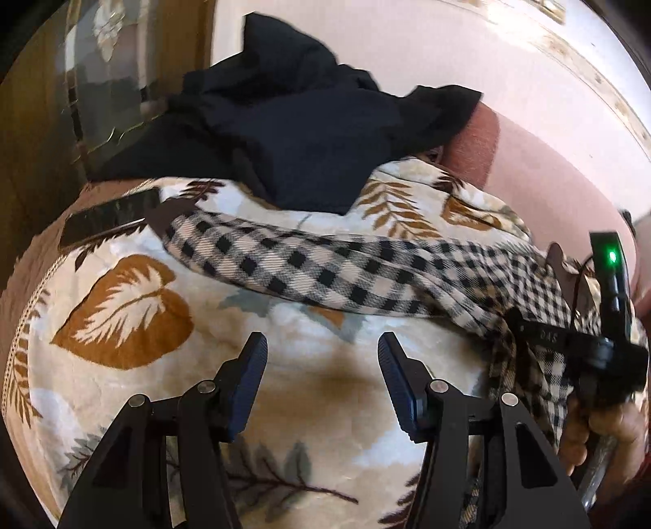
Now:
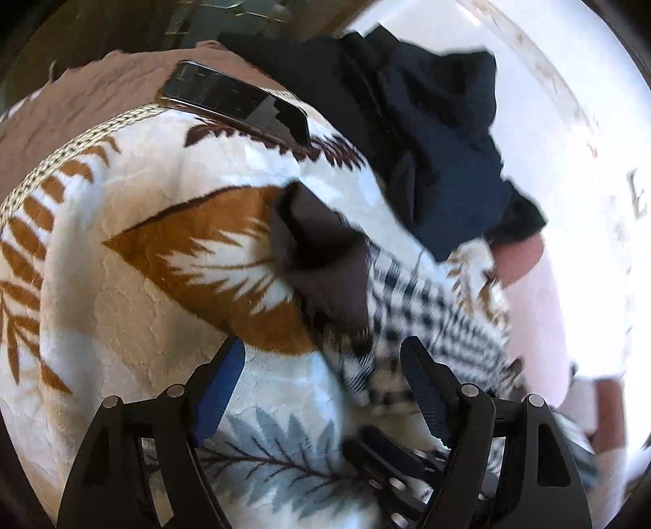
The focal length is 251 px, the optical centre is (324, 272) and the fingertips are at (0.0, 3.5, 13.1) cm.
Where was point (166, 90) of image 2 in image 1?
[61, 244]
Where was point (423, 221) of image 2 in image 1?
[279, 191]
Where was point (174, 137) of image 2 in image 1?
[70, 269]
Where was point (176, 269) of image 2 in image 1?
[79, 339]
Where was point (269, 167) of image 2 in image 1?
[122, 248]
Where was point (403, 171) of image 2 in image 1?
[240, 167]
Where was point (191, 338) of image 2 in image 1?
[88, 375]
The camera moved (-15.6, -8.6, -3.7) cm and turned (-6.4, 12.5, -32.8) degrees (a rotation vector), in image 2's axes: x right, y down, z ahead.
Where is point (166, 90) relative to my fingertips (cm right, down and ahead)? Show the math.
Match in image 1: (61, 244)
Lens distortion: too large to triangulate
Depth ≈ 13.5 cm
Right of the camera ≈ -13.1 cm
Down from the camera ≈ -15.2 cm
Offset = (right, down, depth) − fingertips = (-13.1, -15.2, 13.5) − (0.0, 3.5, 13.1) = (-13.1, -18.7, 0.4) cm
Between the fingers? no
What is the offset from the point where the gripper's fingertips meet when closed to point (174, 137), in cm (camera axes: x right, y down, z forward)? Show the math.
Match in image 1: (70, 269)
Lens distortion: too large to triangulate
Depth ≈ 13.9 cm
Right of the camera ≈ -10.9 cm
Down from the camera ≈ -9.9 cm
Offset = (right, down, depth) − fingertips = (-10.9, -9.9, 13.9) − (0.0, 3.5, 13.1) = (-10.9, -13.4, 0.8) cm
Between the fingers? no
